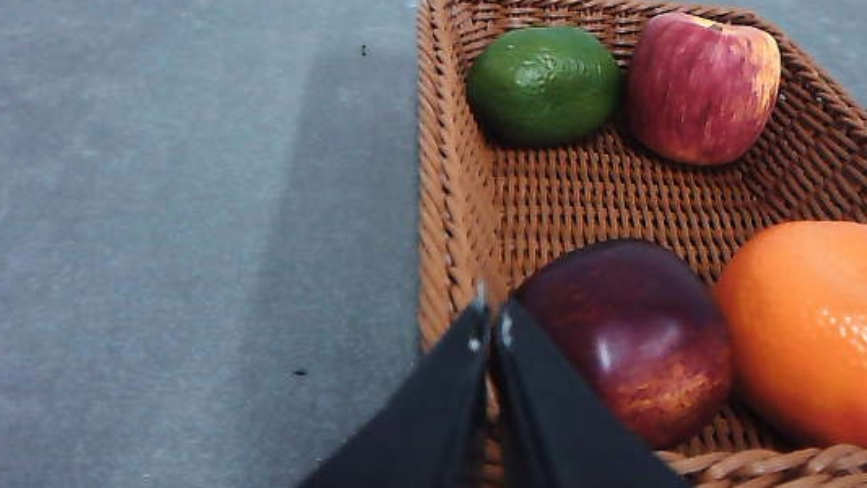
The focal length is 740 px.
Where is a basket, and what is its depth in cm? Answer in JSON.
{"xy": [446, 165], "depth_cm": 25.5}
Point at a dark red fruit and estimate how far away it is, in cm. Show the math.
Location: (641, 337)
Endpoints: (577, 251), (713, 412)
Size in pixels = √((713 - 577)² + (412 - 251)²) = 211 px
Physical size ≈ 5.7 cm
Depth = focal length × physical size / size in pixels = 740 × 5.7 / 211 = 20.0 cm
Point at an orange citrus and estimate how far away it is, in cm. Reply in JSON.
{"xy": [848, 331], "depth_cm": 20.9}
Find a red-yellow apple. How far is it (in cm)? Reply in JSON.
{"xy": [703, 87], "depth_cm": 33.4}
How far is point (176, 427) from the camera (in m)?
0.23
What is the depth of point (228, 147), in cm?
36.1
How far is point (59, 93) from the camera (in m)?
0.38
